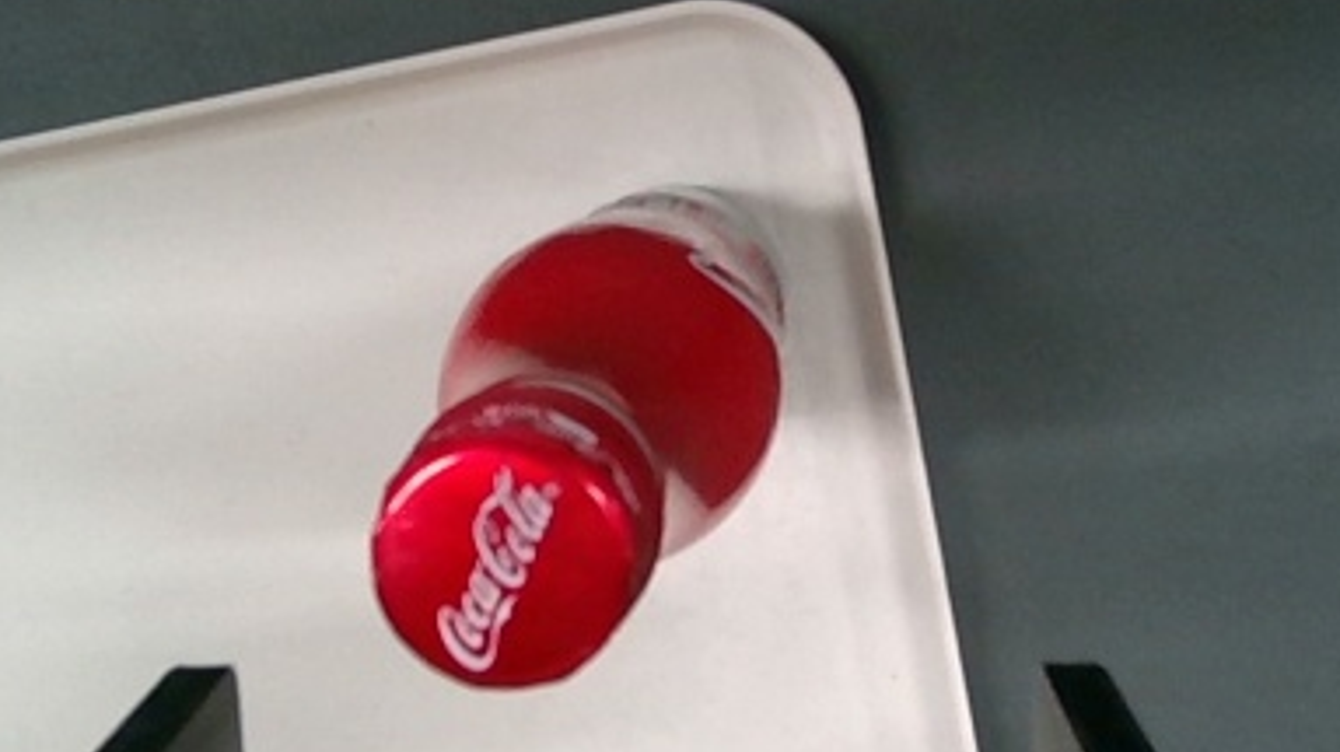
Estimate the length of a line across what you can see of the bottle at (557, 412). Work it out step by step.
Actual span ≈ 4.7 cm
Opposite edges: (460, 321), (693, 538)
Apparent span = sqrt((693 - 460)^2 + (538 - 321)^2) = 318 px
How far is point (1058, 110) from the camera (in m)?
0.302
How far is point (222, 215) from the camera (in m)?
0.311
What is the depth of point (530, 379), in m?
0.147
